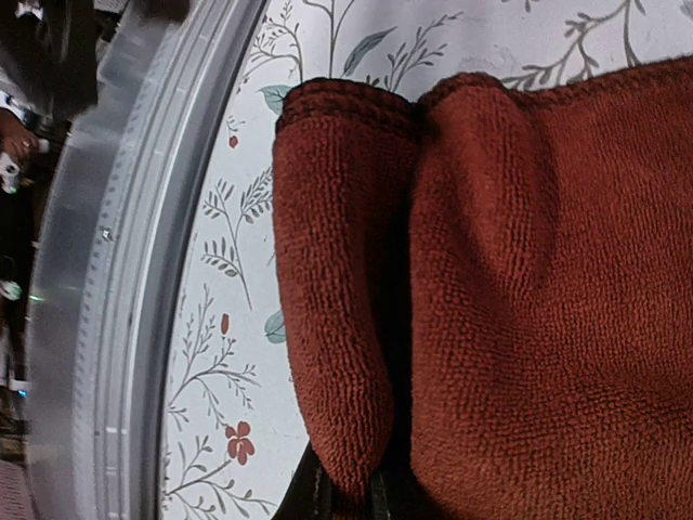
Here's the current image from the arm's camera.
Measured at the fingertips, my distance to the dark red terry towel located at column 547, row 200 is 0.081 m.
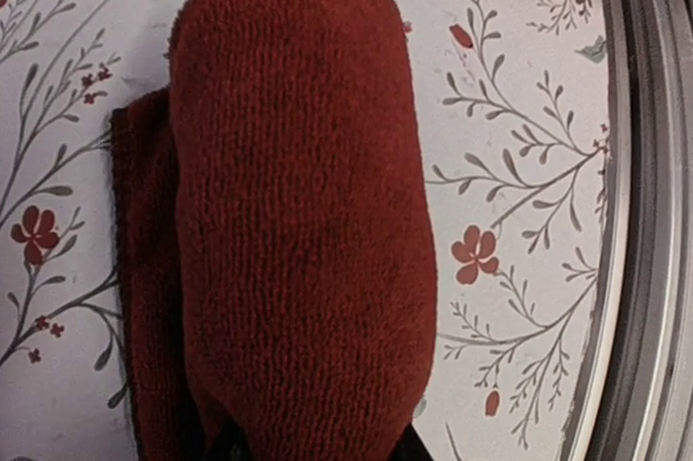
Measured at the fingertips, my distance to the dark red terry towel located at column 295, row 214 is 0.054 m.
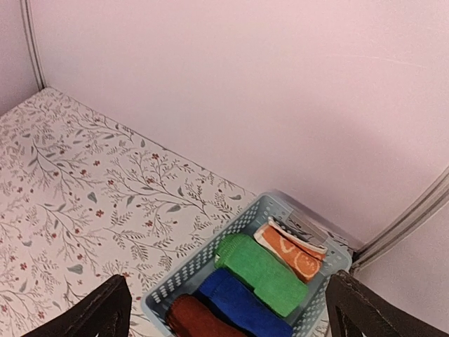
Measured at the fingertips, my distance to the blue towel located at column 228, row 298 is 0.261 m.
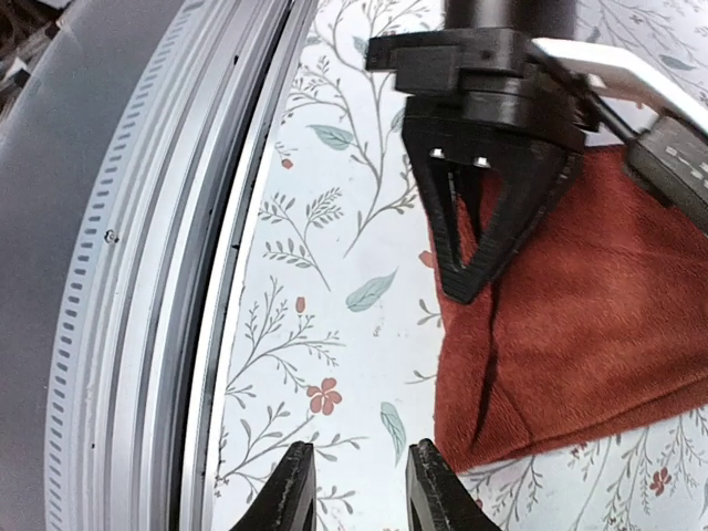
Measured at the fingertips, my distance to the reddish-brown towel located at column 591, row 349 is 0.118 m.
